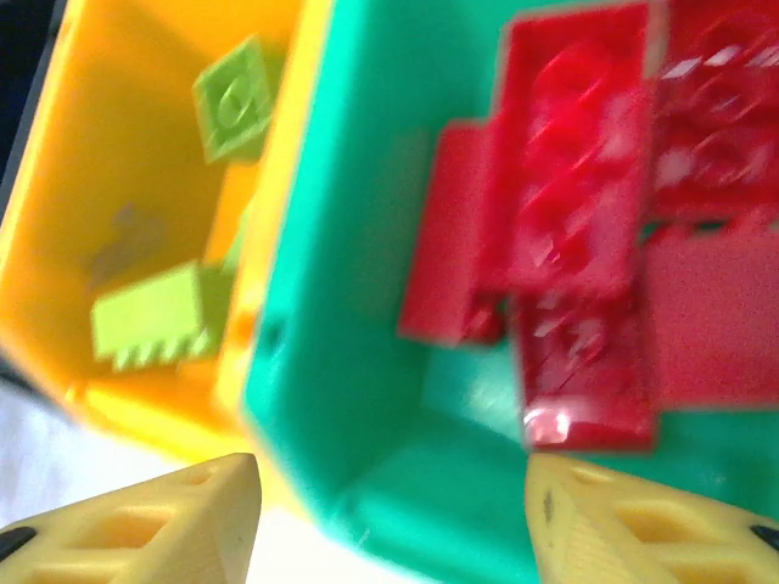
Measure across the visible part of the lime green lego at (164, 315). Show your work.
True size ≈ 2.6 cm
Edges: (158, 276), (172, 361)
Apparent size = √((172 − 158)² + (361 − 276)²) = 86 px
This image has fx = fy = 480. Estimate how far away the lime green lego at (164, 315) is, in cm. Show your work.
Depth = focal length × true size / apparent size = 480 × 2.6 / 86 = 14.5 cm
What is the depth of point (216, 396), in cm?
10.6
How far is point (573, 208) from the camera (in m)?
0.10
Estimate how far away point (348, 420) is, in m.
0.12
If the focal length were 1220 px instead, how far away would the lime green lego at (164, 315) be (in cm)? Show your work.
Depth = focal length × true size / apparent size = 1220 × 2.6 / 86 = 36.9 cm
